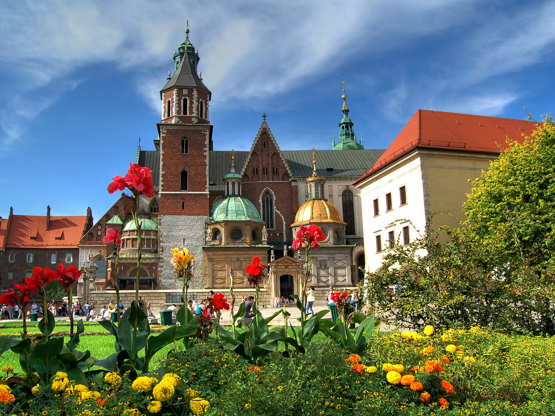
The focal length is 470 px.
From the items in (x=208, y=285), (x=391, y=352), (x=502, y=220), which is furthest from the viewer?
(x=208, y=285)

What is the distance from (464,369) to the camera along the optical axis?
235 inches

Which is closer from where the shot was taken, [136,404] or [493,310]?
[136,404]

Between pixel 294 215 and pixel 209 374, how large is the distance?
42.5 metres

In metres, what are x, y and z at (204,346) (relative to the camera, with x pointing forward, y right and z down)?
(5.77, -0.91, 1.72)

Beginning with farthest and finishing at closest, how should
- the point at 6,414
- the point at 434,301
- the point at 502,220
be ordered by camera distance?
1. the point at 502,220
2. the point at 434,301
3. the point at 6,414

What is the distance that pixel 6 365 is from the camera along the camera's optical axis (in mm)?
8881

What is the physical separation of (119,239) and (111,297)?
25.3 m

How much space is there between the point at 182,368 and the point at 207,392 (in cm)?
47

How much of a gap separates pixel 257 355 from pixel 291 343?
0.50 metres

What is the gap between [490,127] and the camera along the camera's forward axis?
94.6 ft

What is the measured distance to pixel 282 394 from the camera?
4.58 metres

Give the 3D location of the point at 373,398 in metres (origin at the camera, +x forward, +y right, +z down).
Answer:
(4.97, 1.02, 2.03)

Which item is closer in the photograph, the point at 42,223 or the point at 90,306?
the point at 90,306

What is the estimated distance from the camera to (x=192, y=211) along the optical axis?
137 ft

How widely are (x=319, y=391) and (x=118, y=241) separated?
327cm

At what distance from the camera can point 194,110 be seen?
4398cm

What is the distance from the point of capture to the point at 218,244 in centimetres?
4008

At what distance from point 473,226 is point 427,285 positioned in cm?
1425

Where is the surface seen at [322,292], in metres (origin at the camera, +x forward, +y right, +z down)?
(37.94, 3.62, 6.82)

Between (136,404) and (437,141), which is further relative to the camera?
(437,141)

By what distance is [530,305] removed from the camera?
31.2ft

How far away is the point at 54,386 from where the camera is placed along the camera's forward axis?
4680mm
